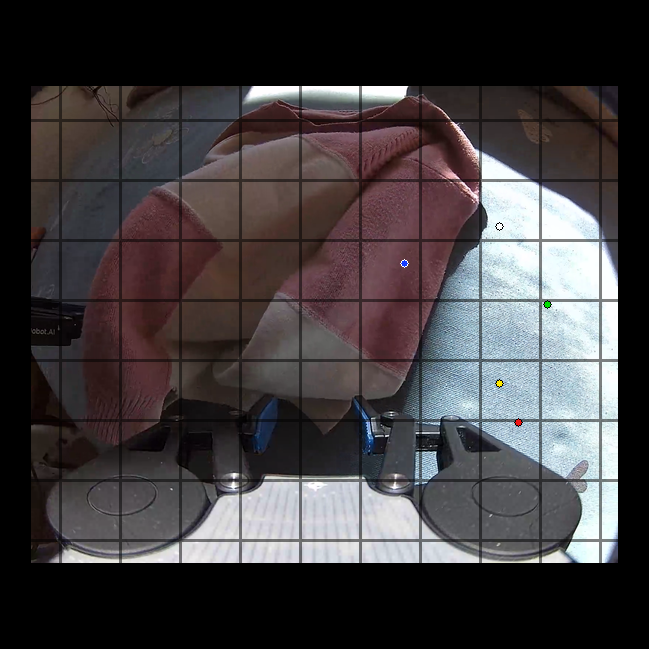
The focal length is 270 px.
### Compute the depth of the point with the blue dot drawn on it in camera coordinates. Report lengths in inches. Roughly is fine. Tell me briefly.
8 in from the camera.

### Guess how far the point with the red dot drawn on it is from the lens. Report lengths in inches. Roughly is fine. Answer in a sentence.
It's about 7 in away.

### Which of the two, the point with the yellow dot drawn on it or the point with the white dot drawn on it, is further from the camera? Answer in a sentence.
My answer is the point with the white dot drawn on it.

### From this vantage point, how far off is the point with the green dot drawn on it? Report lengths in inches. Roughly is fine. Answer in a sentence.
The camera is 8 in from the point with the green dot drawn on it.

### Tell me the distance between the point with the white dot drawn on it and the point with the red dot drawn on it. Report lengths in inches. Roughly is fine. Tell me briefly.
About 8 in.

